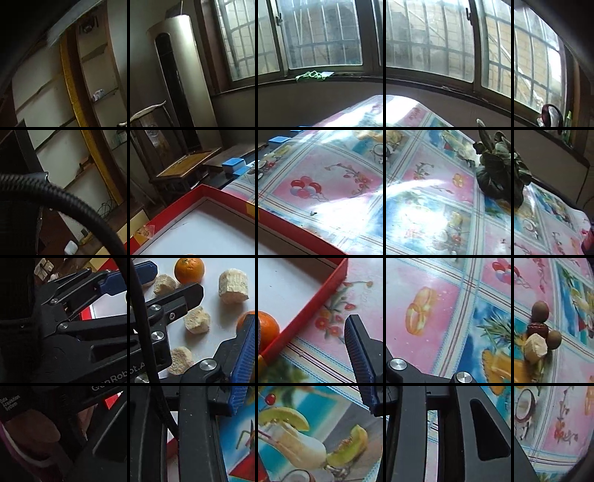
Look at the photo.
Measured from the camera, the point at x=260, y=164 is 35.9 centimeters away.
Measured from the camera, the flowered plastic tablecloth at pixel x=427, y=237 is 24.0 centimeters away.
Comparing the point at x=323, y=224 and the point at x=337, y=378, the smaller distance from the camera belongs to the point at x=337, y=378.
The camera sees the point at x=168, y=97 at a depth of 117.8 centimeters.
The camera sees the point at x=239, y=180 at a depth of 34.9 centimeters.
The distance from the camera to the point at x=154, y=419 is 4.9 centimeters.
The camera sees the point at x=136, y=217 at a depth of 135.1 centimeters.
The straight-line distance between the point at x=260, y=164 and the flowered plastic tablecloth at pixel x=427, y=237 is 28.4 centimeters.
